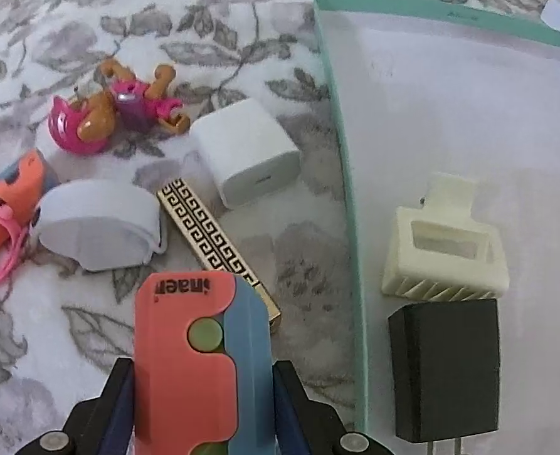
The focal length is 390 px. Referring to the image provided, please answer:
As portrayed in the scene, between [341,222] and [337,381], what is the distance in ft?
0.245

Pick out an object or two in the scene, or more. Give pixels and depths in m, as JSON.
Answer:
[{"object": "gold patterned bar", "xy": [212, 240], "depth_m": 0.162}, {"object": "teal-rimmed tray", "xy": [374, 186], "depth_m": 0.193}, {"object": "orange-blue toy", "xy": [17, 196], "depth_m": 0.178}, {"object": "white charger cube", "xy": [246, 152], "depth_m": 0.175}, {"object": "orange-and-blue block toy", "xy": [202, 384], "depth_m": 0.100}, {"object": "black adapter", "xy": [444, 368], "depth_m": 0.125}]

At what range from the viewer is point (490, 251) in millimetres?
146

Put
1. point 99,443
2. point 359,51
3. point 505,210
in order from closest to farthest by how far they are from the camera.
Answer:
point 99,443 < point 505,210 < point 359,51

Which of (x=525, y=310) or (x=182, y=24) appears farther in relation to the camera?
(x=182, y=24)

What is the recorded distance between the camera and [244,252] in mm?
181

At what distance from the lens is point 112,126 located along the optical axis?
0.198 metres

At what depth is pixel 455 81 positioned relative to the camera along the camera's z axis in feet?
0.752

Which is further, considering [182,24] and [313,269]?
[182,24]

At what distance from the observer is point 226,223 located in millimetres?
188

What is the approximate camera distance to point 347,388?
153 mm

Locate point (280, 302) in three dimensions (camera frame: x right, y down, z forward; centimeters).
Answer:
(0.0, 3.3, 17.0)

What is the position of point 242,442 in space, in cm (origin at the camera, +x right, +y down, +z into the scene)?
(-0.8, 6.0, 9.6)

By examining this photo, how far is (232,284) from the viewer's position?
0.382ft

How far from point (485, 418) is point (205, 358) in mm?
106

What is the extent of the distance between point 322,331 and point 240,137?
9.6 cm

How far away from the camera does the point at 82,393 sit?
0.492 ft

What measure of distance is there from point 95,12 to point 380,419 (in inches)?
15.11
